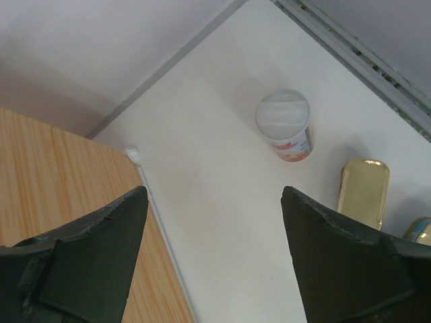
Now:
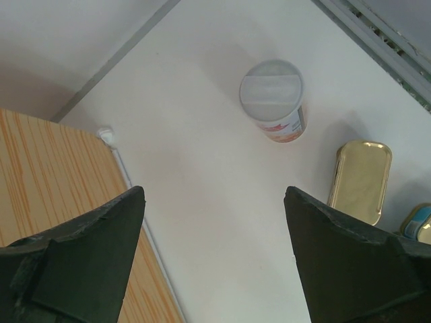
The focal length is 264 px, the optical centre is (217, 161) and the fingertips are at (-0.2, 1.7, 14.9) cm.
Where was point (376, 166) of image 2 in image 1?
[376, 181]
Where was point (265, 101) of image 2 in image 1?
[278, 123]
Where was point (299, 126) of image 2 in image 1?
[307, 146]
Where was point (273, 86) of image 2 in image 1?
[284, 110]
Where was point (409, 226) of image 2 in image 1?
[410, 237]
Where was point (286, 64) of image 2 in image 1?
[295, 92]
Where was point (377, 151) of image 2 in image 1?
[376, 168]
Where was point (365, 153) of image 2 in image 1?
[366, 170]
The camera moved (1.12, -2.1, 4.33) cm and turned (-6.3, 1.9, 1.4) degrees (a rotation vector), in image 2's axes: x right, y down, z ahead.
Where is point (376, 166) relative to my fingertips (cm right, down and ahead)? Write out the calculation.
Same point in image 1: (376, 181)
Lens distortion: small
With the camera's turn undone = (376, 181) rotated by (6.3, -1.9, -1.4) degrees = (364, 148)
Disparity in y = 148 - 166 = -18 px
Pixels from centre = 148 - 161 = -13 px
Depth = (focal length × move down - pixels from centre × move ahead) / disparity = (264 × (-2.1) - (-13) × 4.33) / (-18) = (-554.4 - (-56.29)) / (-18) = -498.11 / (-18) = 27.7 cm
Right of the camera ≈ 16.9 cm
Down from the camera ≈ 0.5 cm
From the fingertips = (right, down, depth) - fingertips = (16.9, 0.5, 27.7) - (-0.2, 1.7, 14.9) = (17.1, -1.2, 12.8) cm
If I closed now, would that point be between the fingertips? no
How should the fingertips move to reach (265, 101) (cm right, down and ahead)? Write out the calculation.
Same point in image 1: (278, 123)
Lens distortion: small
With the camera's turn undone = (278, 123) rotated by (6.3, -1.9, -1.4) degrees = (269, 92)
Disparity in y = 92 - 101 = -9 px, too small to triangulate
Depth ≈ 26.2 cm
Right of the camera = (x - centre x) × depth / focal length = (265 - 217) × 26.2 / 264 = 4.8 cm
Down from the camera = (y - centre y) × depth / focal length = (101 - 161) × 26.2 / 264 = -6.0 cm
From the fingertips = (right, down, depth) - fingertips = (4.8, -6.0, 26.2) - (-0.2, 1.7, 14.9) = (5.0, -7.7, 11.3) cm
If I closed now, would that point be between the fingertips? no
